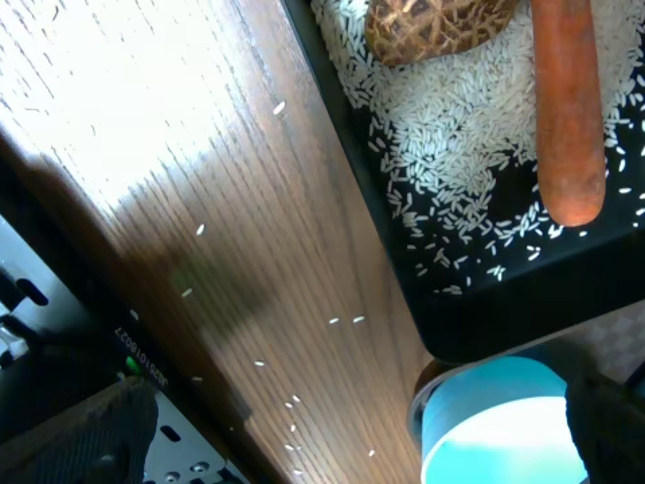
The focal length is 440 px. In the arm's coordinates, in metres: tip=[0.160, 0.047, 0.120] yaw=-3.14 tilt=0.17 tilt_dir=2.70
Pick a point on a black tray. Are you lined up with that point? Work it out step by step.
Black tray: pixel (561, 289)
Where the gripper would land: (318, 174)
Offset right in the picture ≈ 0.130 m
Offset up in the picture ≈ -0.066 m
Picture right, in the arm's axes = (cos(yaw), sin(yaw)) = (cos(-3.14), sin(-3.14)) = (-1.000, -0.002)
Picture up, in the arm's axes = (-sin(yaw), cos(yaw)) = (0.002, -1.000)
Move = offset right × picture right + offset up × picture up = 0.130 × (-1.000, -0.002) + (-0.066) × (0.002, -1.000) = (-0.130, 0.066) m
Goal = tip + move = (0.160, 0.047) + (-0.130, 0.066) = (0.030, 0.113) m
Length of the move = √((-0.130)² + 0.066²) = 0.146 m
Lined up (within 0.02 m)? 0.146 ≥ 0.02, so no
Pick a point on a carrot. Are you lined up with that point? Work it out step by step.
Carrot: pixel (571, 180)
Where the gripper would land: (318, 174)
Offset right in the picture ≈ 0.110 m
Offset up in the picture ≈ 0.005 m
Picture right, in the arm's axes = (cos(yaw), sin(yaw)) = (cos(-3.14), sin(-3.14)) = (-1.000, -0.002)
Picture up, in the arm's axes = (-sin(yaw), cos(yaw)) = (0.002, -1.000)
Move = offset right × picture right + offset up × picture up = 0.110 × (-1.000, -0.002) + 0.005 × (0.002, -1.000) = (-0.110, -0.005) m
Goal = tip + move = (0.160, 0.047) + (-0.110, -0.005) = (0.050, 0.042) m
Length of the move = √((-0.110)² + (-0.005)²) = 0.110 m
Lined up (within 0.02 m)? 0.110 ≥ 0.02, so no
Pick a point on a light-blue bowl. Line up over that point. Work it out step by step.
Light-blue bowl: pixel (497, 441)
Where the gripper would land: (318, 174)
Offset right in the picture ≈ 0.129 m
Offset up in the picture ≈ -0.223 m
Picture right, in the arm's axes = (cos(yaw), sin(yaw)) = (cos(-3.14), sin(-3.14)) = (-1.000, -0.002)
Picture up, in the arm's axes = (-sin(yaw), cos(yaw)) = (0.002, -1.000)
Move = offset right × picture right + offset up × picture up = 0.129 × (-1.000, -0.002) + (-0.223) × (0.002, -1.000) = (-0.129, 0.223) m
Goal = tip + move = (0.160, 0.047) + (-0.129, 0.223) = (0.031, 0.270) m
Length of the move = √((-0.129)² + 0.223²) = 0.258 m
Lined up before the move (within 0.02 m)? 0.258 ≥ 0.02, so no
